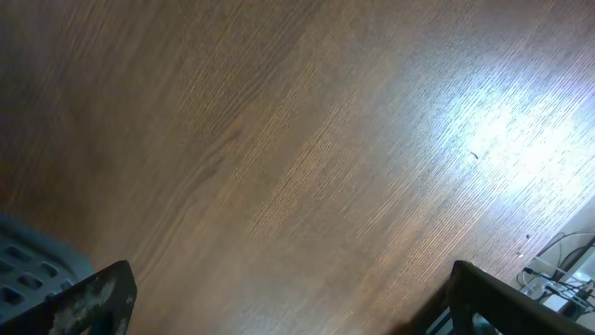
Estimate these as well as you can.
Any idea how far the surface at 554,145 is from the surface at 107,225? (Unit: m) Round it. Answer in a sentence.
The distance of the surface at 554,145 from the surface at 107,225 is about 0.52 m.

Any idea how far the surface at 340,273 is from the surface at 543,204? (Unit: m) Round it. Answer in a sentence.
The distance of the surface at 340,273 from the surface at 543,204 is about 0.25 m.

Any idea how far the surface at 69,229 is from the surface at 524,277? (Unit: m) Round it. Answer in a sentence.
The distance of the surface at 69,229 from the surface at 524,277 is about 0.56 m.

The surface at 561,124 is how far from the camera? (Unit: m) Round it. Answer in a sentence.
The distance from the camera to the surface at 561,124 is 0.33 m.

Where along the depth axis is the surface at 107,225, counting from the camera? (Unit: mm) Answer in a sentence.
The surface at 107,225 is at a depth of 354 mm.

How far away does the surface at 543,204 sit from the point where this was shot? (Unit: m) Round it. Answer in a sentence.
The surface at 543,204 lies at roughly 0.35 m from the camera.

